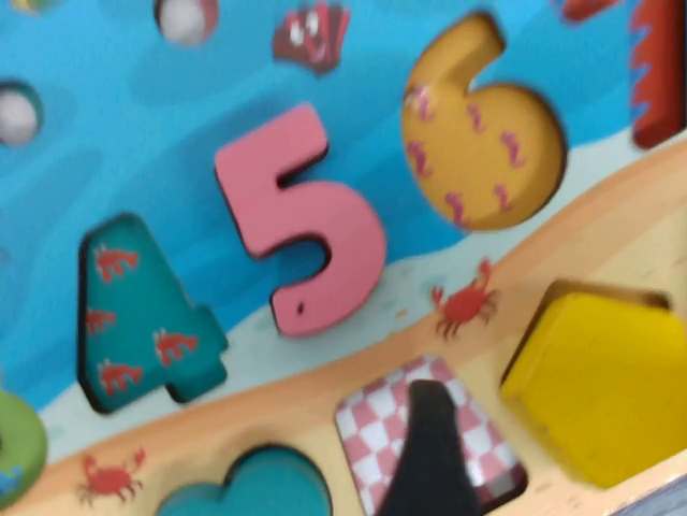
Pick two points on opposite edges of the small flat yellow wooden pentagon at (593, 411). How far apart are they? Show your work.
True size ≈ 3.7 cm
Endpoints: (593, 284), (593, 484)
Apparent size = 484 - 284 = 200 px
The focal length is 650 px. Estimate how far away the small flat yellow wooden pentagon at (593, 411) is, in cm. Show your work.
Depth = focal length · true size / apparent size = 650 · 3.7 / 200 = 12.0 cm
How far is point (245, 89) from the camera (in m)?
0.126
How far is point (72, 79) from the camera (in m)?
0.125
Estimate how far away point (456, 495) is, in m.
0.078
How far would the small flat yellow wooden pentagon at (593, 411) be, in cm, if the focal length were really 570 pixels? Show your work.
Depth = focal length · true size / apparent size = 570 · 3.7 / 200 = 10.5 cm
